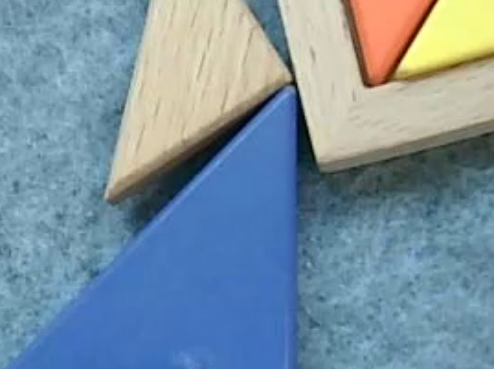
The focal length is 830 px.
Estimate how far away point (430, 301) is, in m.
0.13
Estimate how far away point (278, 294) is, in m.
0.12
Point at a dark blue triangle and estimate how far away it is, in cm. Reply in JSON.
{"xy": [191, 287], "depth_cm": 12.2}
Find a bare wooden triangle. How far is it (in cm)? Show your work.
Pixel: (191, 57)
Endpoints: (138, 49), (288, 85)
Size in the image = √((288 - 138)² + (85 - 49)²) = 154 px
Actual size ≈ 2.4 cm
Distance = focal length · actual size / size in the image = 830 · 2.4 / 154 = 12.9 cm
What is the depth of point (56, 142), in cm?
13.7
